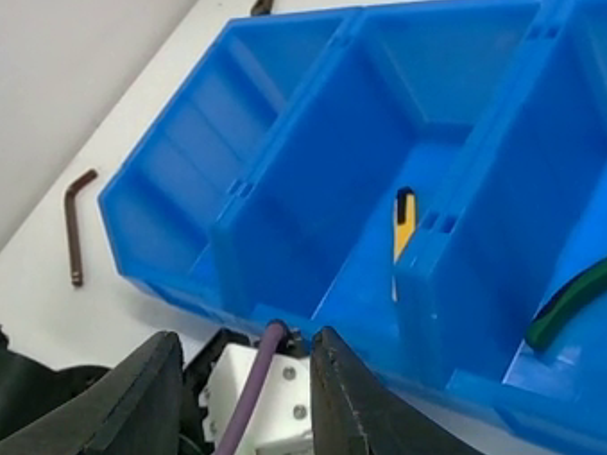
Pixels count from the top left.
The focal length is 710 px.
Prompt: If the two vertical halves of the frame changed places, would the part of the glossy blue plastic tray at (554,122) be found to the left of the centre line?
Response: yes

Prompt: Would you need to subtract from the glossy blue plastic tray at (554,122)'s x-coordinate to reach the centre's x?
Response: yes

